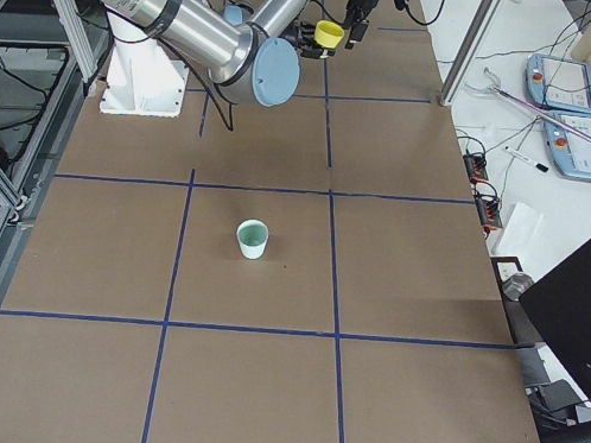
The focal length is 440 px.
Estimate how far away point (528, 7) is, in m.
1.961
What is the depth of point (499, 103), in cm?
159.8
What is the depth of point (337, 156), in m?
1.316
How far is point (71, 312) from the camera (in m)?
1.037
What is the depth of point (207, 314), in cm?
103.3
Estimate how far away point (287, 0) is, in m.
0.966
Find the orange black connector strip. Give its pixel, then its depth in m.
(488, 208), 1.281 m
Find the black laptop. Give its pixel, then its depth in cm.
(579, 309), 82.8 cm
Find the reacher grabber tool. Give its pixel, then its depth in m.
(550, 116), 1.518 m
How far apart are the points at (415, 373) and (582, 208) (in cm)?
82.8
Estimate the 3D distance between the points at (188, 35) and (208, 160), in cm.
61.8
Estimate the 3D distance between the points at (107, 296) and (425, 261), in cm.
79.7
